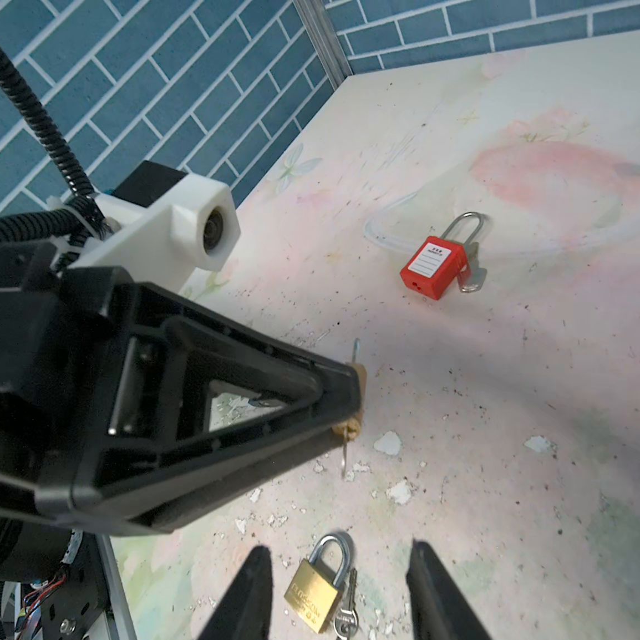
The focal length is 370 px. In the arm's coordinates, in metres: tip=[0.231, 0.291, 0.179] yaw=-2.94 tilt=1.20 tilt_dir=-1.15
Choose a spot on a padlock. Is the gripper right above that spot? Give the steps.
Padlock: at (311, 594)
Spot straight below the gripper: (476, 619)
Error right in the image ~ -0.103 m
Error up in the image ~ 0.017 m
Image right, in the arm's axes = (cos(yaw), sin(yaw)) = (cos(-2.94), sin(-2.94)) = (-0.980, -0.200)
Image up, in the arm's axes = (-sin(yaw), cos(yaw)) = (0.200, -0.980)
Move = error right * image right + error up * image up = -0.103 * (-0.980, -0.200) + 0.017 * (0.200, -0.980) = (0.104, 0.004) m
Target = tip + move = (0.231, 0.291) + (0.104, 0.004) = (0.335, 0.295) m
Distance to move = sqrt(0.104**2 + 0.004**2) = 0.104 m
Lined up (within 0.02 m)? 0.104 >= 0.02, so no
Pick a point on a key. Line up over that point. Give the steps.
Key: at (345, 622)
Spot straight below the gripper: (476, 619)
Error right in the image ~ -0.082 m
Error up in the image ~ 0.002 m
Image right, in the arm's axes = (cos(yaw), sin(yaw)) = (cos(-2.94), sin(-2.94)) = (-0.980, -0.200)
Image up, in the arm's axes = (-sin(yaw), cos(yaw)) = (0.200, -0.980)
Move = error right * image right + error up * image up = -0.082 * (-0.980, -0.200) + 0.002 * (0.200, -0.980) = (0.081, 0.014) m
Target = tip + move = (0.231, 0.291) + (0.081, 0.014) = (0.312, 0.305) m
Distance to move = sqrt(0.081**2 + 0.014**2) = 0.082 m
Lined up to begin with (within 0.02 m)? 0.082 >= 0.02, so no
